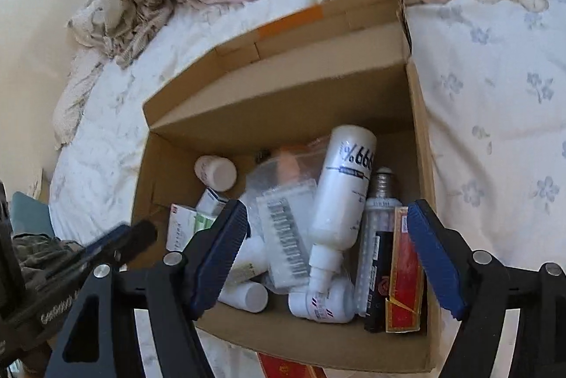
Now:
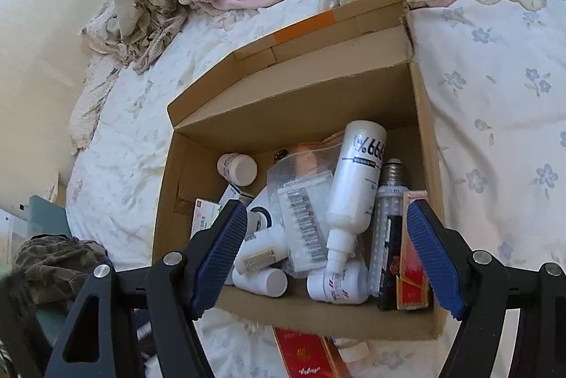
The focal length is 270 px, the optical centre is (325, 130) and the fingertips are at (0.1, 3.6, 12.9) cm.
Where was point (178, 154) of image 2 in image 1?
[153, 155]
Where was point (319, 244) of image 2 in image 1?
[301, 259]
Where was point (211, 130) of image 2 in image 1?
[189, 131]
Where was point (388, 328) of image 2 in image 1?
[377, 355]
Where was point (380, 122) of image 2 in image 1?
[369, 127]
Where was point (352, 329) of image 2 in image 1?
[337, 353]
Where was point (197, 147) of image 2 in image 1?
[173, 148]
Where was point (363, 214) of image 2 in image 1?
[349, 230]
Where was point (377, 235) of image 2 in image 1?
[365, 251]
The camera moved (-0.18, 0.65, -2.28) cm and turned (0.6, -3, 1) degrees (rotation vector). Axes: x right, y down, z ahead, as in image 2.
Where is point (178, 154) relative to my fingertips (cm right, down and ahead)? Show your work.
Same point in image 1: (153, 155)
Lens distortion: too large to triangulate
Depth: about 29.4 cm
Right of the camera: about -17.9 cm
Down from the camera: about 2.9 cm
From the fingertips = (right, down, depth) - fingertips = (-17.9, 2.9, 29.4) - (0.1, 3.6, 12.9) = (-18.0, -0.7, 16.5) cm
If I closed now, would that point be between the fingertips? no
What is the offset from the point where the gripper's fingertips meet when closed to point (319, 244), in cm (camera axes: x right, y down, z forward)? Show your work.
Same point in image 1: (301, 259)
Lens distortion: too large to triangulate
Depth: about 22.7 cm
Right of the camera: about -0.5 cm
Down from the camera: about 10.2 cm
From the fingertips = (right, down, depth) - fingertips = (-0.5, 10.2, 22.7) - (0.1, 3.6, 12.9) = (-0.6, 6.6, 9.8) cm
If I closed now, would that point be between the fingertips? no
